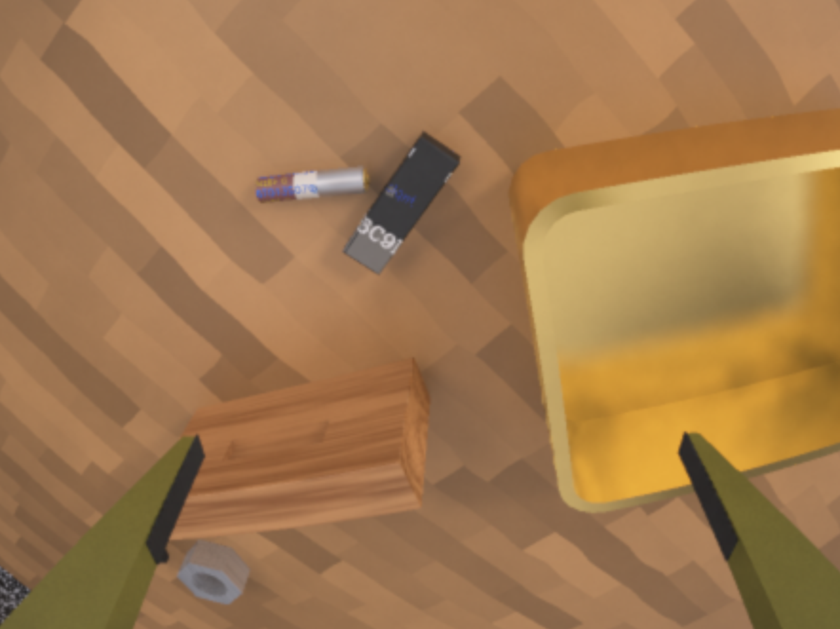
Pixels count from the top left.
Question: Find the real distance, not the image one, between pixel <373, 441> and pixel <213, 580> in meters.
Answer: 0.218m

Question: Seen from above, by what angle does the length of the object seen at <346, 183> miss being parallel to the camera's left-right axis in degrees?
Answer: 6°

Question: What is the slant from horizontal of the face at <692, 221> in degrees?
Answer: 0°

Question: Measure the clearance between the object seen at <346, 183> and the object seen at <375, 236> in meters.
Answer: 0.005m

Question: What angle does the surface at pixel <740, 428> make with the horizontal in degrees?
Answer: 90°

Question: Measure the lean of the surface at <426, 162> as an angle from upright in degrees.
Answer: 90°

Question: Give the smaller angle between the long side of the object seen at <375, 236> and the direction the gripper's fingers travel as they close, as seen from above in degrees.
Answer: 55°

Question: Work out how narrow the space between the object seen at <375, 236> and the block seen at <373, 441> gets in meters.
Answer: 0.047m

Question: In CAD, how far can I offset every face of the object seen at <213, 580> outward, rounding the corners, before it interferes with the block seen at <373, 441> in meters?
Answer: 0.090m

